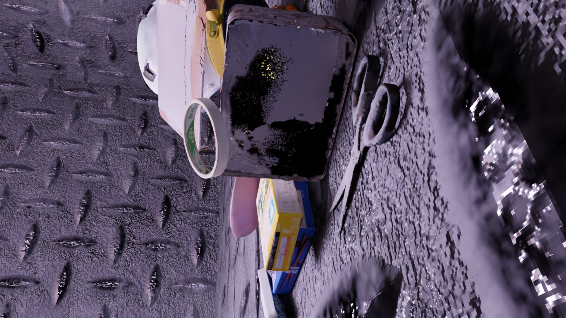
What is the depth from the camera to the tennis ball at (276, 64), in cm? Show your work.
Edge pixels: (273, 47), (273, 80)
Real size parallel to the image plane ≈ 5.5 cm
Apparent size = 80 − 47 = 33 px
Focal length ≈ 410 px
Depth = focal length × real size / apparent size = 410 × 5.5 / 33 = 68.3 cm
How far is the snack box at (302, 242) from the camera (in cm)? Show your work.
Edge pixels: (306, 182), (277, 293)
Real size parallel to the image plane ≈ 15.9 cm
Apparent size = √((306 − 277)² + (293 − 182)²) = 115 px
Depth = focal length × real size / apparent size = 410 × 15.9 / 115 = 56.7 cm
